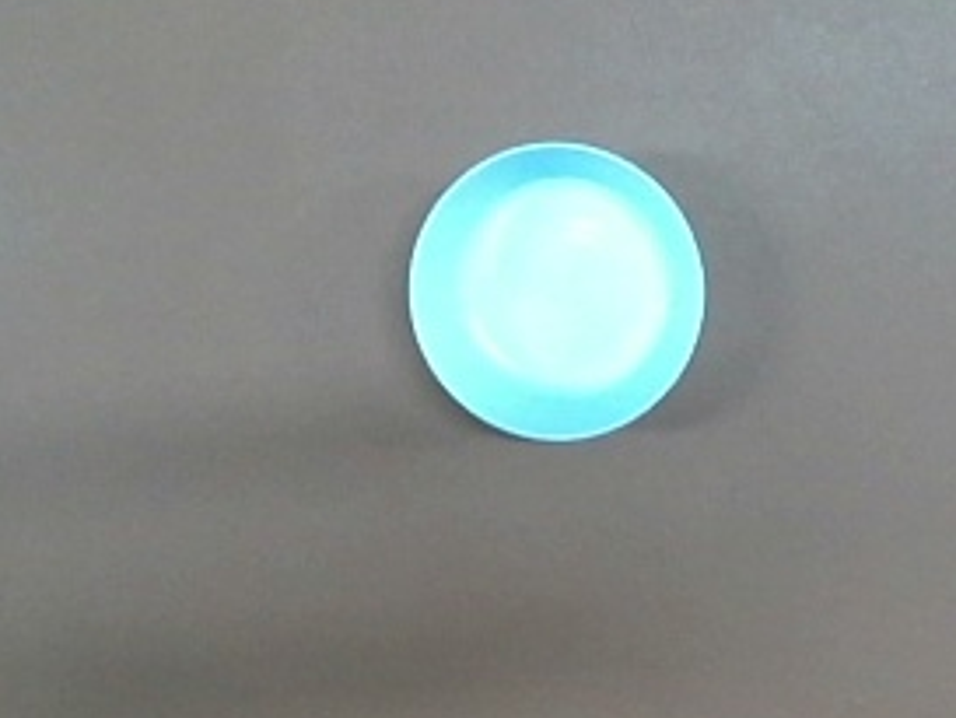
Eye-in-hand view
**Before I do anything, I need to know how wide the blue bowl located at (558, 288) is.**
Side to side, the width of the blue bowl located at (558, 288) is about 12.7 cm.

